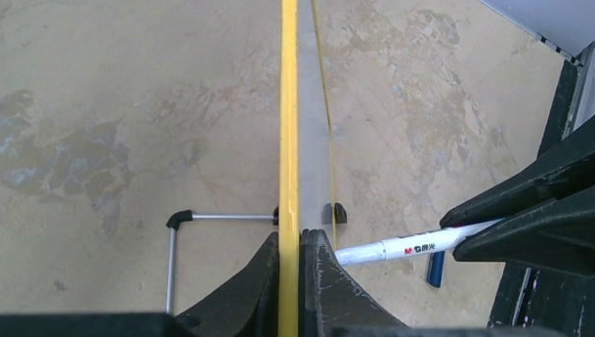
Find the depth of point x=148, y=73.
~45.6 cm

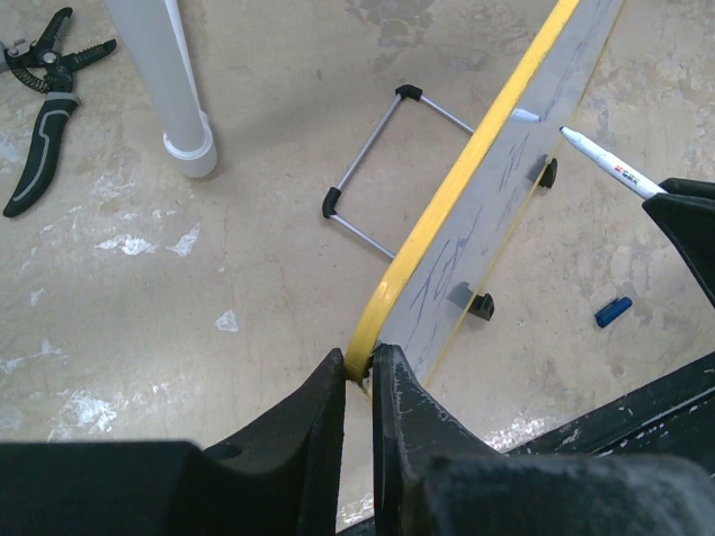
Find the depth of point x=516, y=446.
~40.4 cm

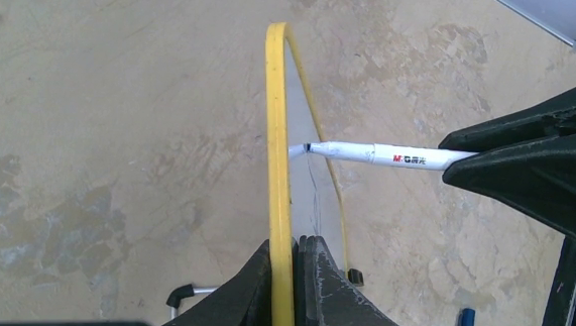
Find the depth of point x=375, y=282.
~40.8 cm

